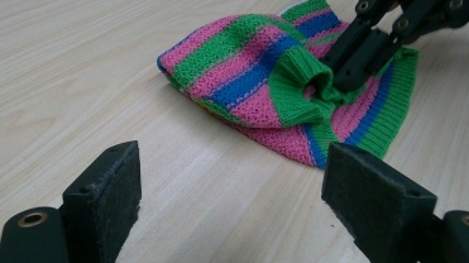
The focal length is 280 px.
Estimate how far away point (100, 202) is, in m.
0.07
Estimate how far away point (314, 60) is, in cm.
16.6
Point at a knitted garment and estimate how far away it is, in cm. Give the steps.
Pixel: (244, 67)
Opposite edges: (213, 23), (396, 133)
Apparent size = √((396 − 213)² + (133 − 23)²) = 214 px
Physical size ≈ 14.3 cm
Depth = focal length × physical size / apparent size = 280 × 14.3 / 214 = 18.7 cm
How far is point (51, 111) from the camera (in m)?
0.18
